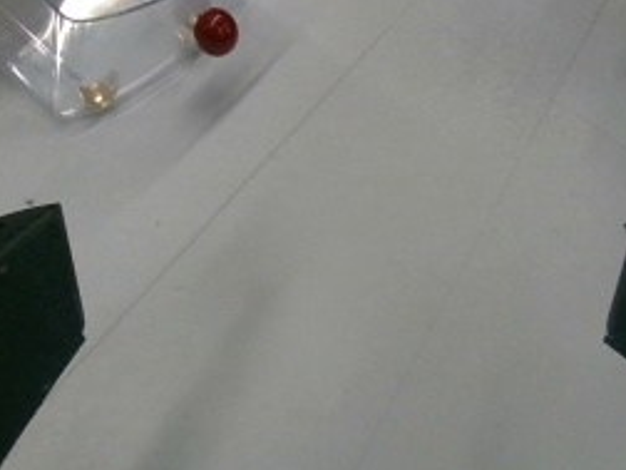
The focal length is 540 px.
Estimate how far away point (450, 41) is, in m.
0.28
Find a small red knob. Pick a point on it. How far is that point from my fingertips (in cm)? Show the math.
Where the fingertips would meet: pixel (357, 307), depth ≈ 11.2 cm
Small red knob: pixel (214, 23), depth ≈ 20.2 cm
Forward = object depth − fingertip depth = 20.2 − 11.2 = 9.0 cm
Right of the fingertips ≈ -4.5 cm
Down from the fingertips ≈ -10.1 cm
Total distance = √(forward² + right² + down²) = √(9.0² + (-4.5)² + (-10.1)²) = 14.3 cm
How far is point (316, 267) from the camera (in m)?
0.20
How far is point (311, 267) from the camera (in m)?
0.20
